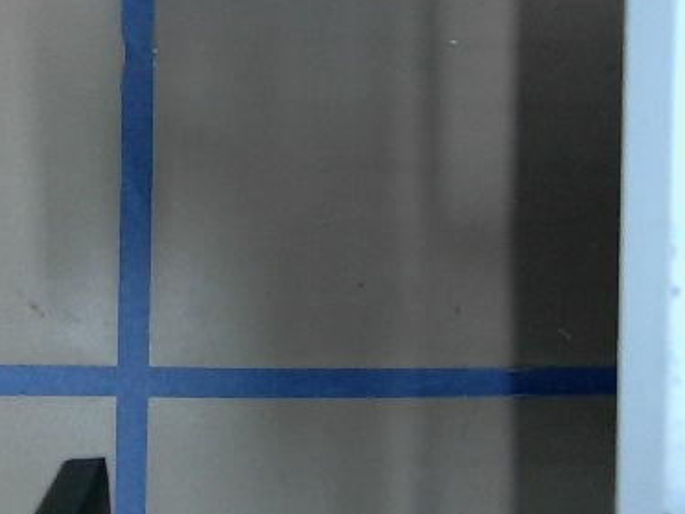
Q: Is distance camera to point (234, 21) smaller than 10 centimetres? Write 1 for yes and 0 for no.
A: 0
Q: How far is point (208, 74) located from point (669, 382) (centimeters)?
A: approx 18.7 centimetres
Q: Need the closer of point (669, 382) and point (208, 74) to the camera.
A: Point (669, 382) is the nearer one.
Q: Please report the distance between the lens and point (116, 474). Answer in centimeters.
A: Somewhere near 28.7 centimetres.
